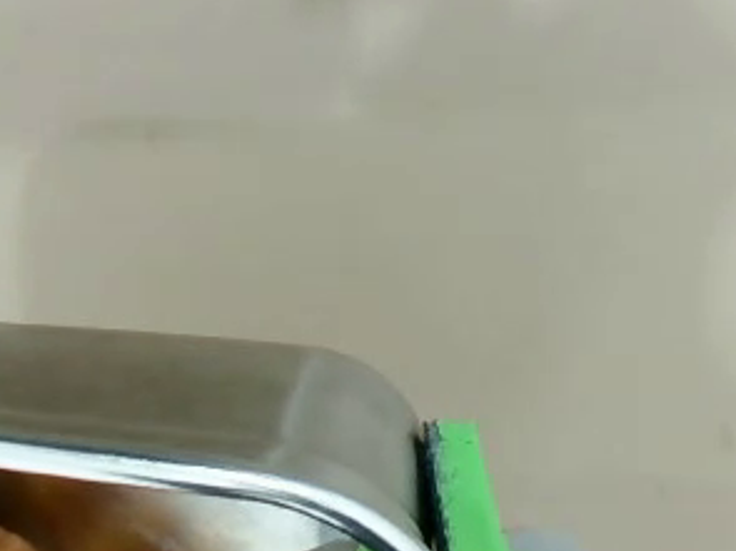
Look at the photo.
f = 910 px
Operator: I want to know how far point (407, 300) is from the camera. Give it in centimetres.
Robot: 25.2 cm
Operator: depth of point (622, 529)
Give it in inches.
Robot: 10.3 in
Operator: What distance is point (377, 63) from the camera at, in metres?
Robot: 0.237 m
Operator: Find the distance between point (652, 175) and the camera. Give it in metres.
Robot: 0.236 m
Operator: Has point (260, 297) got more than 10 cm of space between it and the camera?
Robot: yes
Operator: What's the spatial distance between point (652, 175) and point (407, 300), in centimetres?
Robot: 7.6 cm
